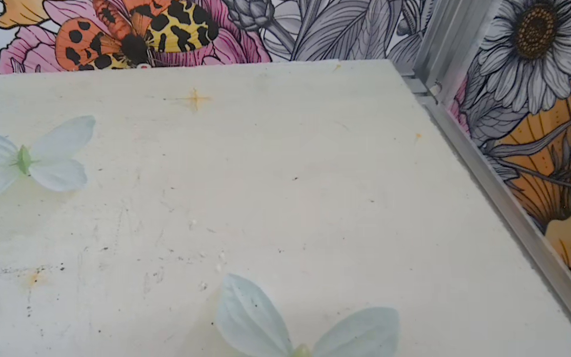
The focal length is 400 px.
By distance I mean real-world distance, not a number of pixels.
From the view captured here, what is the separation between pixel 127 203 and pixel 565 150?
0.340 meters

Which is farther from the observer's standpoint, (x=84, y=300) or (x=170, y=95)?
(x=170, y=95)

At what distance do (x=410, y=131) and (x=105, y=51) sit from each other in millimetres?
291

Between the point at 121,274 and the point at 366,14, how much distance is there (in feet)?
1.115

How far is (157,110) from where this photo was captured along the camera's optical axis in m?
0.335

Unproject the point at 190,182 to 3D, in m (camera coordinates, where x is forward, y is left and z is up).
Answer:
(0.283, 0.070, -0.004)

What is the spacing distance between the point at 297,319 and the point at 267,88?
21.9 cm

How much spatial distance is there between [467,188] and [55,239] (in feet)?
0.964

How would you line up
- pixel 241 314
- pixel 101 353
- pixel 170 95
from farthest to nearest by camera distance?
1. pixel 170 95
2. pixel 241 314
3. pixel 101 353

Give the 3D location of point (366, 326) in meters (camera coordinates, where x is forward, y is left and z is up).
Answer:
(0.224, -0.045, -0.080)

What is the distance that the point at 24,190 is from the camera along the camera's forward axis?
0.256 m

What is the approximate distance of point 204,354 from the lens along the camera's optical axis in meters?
0.197

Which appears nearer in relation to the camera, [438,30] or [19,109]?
[19,109]

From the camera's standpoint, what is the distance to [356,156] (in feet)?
1.075

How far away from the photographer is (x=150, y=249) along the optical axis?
0.238 m

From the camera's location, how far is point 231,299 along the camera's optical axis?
0.728ft

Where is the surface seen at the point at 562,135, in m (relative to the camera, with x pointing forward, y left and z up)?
(0.353, -0.215, 0.028)

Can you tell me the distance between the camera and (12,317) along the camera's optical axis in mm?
192

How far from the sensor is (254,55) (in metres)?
0.427

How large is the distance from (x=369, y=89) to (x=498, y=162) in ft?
0.466

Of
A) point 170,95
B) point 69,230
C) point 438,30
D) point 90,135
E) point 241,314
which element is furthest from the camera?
point 438,30

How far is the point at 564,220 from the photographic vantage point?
1.138 feet

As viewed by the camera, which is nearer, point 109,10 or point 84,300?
point 84,300
